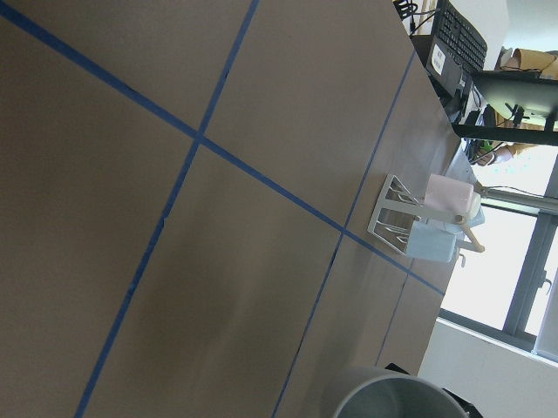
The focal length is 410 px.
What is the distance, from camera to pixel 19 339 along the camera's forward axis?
1.231 ft

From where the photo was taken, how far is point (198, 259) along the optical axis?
0.520 metres

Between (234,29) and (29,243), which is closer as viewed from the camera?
(29,243)

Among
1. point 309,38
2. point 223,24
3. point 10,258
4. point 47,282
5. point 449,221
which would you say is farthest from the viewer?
point 449,221

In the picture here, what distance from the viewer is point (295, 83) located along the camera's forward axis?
22.79 inches

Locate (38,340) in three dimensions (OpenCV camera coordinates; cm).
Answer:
(-23.2, 12.4, 38.9)

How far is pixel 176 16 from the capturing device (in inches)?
16.52

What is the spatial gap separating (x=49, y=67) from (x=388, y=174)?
67.7 cm

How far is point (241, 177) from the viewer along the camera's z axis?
0.543 m

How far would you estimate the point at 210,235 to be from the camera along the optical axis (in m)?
0.526

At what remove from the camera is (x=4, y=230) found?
0.346 m

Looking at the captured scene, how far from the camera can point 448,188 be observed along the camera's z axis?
0.800 m

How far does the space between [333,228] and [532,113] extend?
80.2cm

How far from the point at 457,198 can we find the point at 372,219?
0.168 meters

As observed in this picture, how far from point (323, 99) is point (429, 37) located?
0.505m

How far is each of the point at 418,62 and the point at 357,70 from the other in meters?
0.238

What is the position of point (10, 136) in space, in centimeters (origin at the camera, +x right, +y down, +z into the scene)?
(-22.2, -6.2, 33.3)

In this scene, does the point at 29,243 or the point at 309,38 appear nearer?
the point at 29,243

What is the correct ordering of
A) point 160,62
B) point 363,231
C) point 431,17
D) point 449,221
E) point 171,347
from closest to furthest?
point 160,62 < point 171,347 < point 449,221 < point 363,231 < point 431,17

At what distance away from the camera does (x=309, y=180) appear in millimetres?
661

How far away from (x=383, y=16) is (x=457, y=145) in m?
0.566

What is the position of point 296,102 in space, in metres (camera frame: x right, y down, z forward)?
(0.026, -0.160, 0.592)
